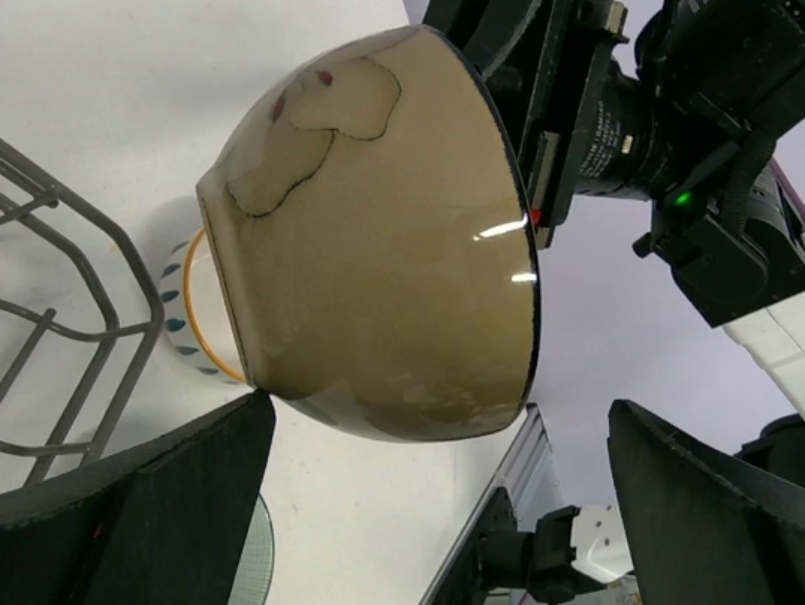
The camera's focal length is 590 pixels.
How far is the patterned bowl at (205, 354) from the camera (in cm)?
35.7
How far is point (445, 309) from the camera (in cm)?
11.8
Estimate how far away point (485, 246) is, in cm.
11.6
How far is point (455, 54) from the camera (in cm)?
12.5
